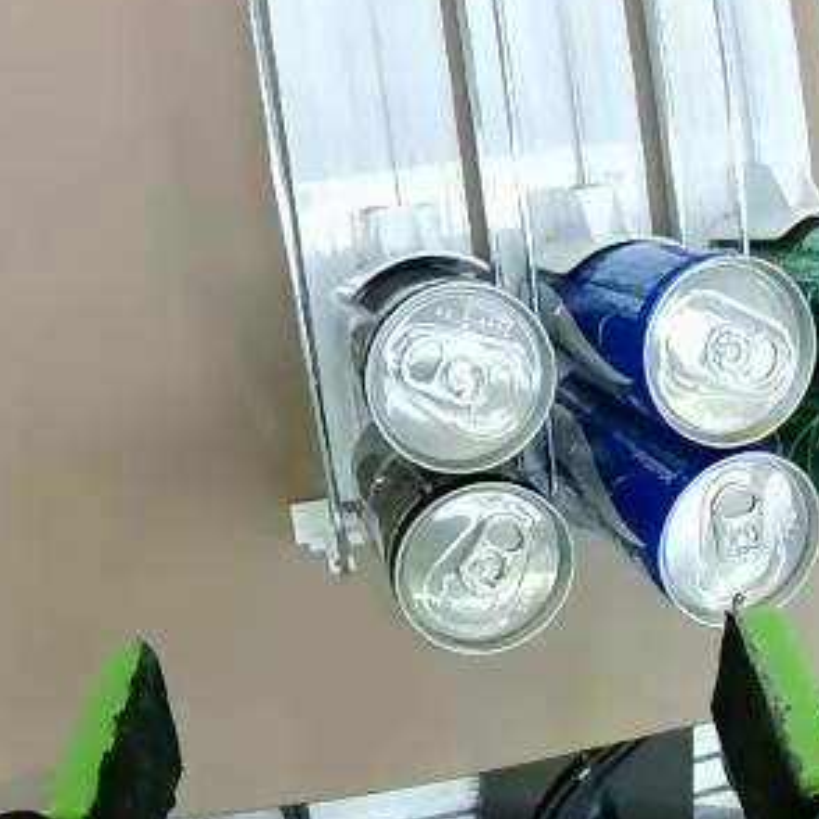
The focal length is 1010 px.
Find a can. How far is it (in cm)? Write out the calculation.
Position in the image: (697, 335)
Edge pixels: (655, 419), (692, 250)
Apparent size = √((692 - 655)² + (419 - 250)²) = 173 px
True size ≈ 4.6 cm
Distance = focal length × true size / apparent size = 1010 × 4.6 / 173 = 26.9 cm
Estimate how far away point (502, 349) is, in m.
0.267
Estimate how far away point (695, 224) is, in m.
0.388
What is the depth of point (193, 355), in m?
0.385
